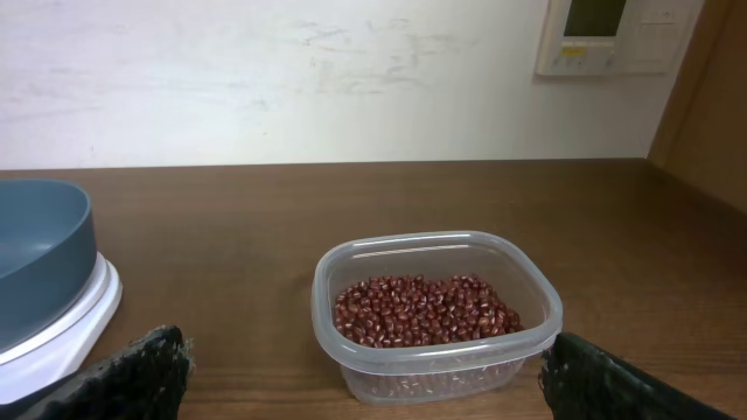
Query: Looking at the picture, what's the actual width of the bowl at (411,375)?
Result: 6.2 inches
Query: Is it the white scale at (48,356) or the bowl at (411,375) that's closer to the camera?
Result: The bowl
